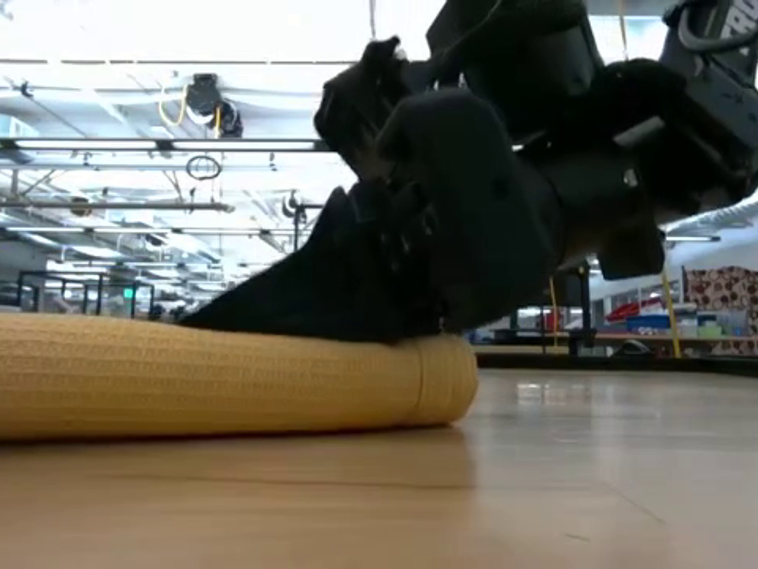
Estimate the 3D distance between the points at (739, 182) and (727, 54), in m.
0.074
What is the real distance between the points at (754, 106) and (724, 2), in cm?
6.3
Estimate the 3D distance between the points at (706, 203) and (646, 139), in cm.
4.1
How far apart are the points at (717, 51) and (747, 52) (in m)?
0.021
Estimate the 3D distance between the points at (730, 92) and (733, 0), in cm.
6.4
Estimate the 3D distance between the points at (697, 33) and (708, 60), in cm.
3.7
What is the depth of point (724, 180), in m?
0.246
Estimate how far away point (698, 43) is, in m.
0.265
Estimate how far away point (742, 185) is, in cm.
24.3
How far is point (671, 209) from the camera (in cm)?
25.9
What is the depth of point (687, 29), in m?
0.283
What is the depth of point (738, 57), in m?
0.267
